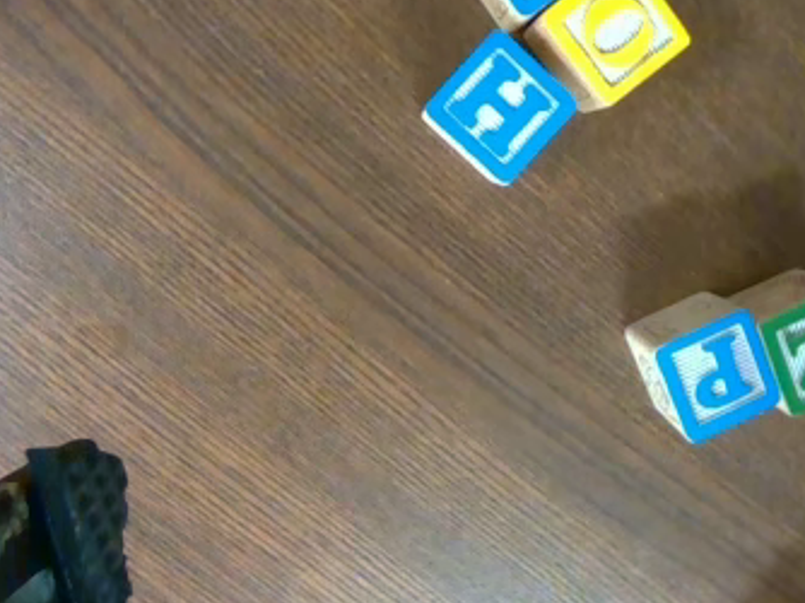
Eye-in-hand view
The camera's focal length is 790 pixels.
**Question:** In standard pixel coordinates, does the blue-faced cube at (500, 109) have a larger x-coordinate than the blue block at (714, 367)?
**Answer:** no

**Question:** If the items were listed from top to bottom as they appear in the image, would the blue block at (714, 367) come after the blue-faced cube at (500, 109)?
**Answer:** yes

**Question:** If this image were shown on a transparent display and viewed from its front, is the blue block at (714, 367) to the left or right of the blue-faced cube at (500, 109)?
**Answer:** right

